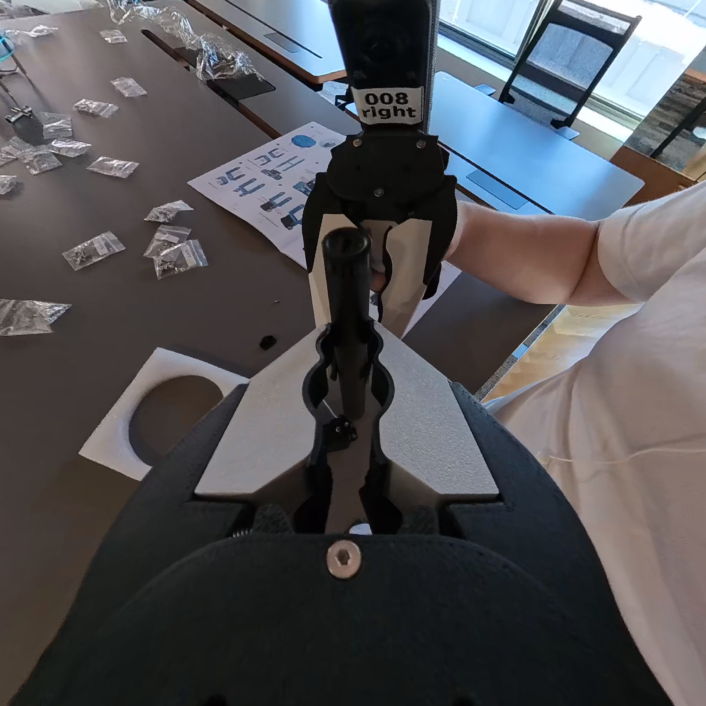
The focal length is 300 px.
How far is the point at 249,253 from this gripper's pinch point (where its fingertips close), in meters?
0.315

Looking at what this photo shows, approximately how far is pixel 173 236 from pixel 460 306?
402 mm

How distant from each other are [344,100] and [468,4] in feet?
7.095

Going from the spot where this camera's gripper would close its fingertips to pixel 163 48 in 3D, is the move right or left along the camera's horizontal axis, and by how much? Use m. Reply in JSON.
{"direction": "left", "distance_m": 0.435}

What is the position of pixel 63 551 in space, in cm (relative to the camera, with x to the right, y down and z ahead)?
(-23.6, 16.2, 24.1)

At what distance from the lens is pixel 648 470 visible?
195 mm

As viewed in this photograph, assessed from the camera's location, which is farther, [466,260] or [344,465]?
[466,260]

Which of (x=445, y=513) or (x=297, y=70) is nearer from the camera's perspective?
(x=445, y=513)

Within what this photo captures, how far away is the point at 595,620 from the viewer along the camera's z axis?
0.046 meters

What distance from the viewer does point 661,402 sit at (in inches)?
7.81

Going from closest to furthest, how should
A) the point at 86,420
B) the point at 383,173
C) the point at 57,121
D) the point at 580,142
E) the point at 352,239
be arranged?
the point at 352,239 < the point at 383,173 < the point at 86,420 < the point at 57,121 < the point at 580,142

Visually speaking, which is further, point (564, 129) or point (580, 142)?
point (580, 142)

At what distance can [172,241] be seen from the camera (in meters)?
0.399

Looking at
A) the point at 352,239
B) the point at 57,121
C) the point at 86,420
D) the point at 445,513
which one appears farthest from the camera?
the point at 57,121

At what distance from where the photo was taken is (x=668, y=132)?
203.9 centimetres

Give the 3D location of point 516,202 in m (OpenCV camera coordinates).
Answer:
(0.654, -0.602, 1.187)

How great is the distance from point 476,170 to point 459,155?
11.2cm

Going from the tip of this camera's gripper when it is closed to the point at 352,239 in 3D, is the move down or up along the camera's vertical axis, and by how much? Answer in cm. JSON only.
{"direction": "up", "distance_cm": 2.3}

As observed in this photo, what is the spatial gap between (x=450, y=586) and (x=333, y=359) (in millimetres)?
107

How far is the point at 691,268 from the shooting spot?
0.216 m

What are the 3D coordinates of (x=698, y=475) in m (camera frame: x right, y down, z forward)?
(0.198, 0.070, 0.170)

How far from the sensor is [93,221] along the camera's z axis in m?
0.405

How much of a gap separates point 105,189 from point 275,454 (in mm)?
567

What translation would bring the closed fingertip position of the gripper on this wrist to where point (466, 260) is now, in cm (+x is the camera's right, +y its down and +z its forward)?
(12.5, -8.7, 17.2)

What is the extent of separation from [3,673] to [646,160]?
3.094 m

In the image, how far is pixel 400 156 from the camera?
18.4cm

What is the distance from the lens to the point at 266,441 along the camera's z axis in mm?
76
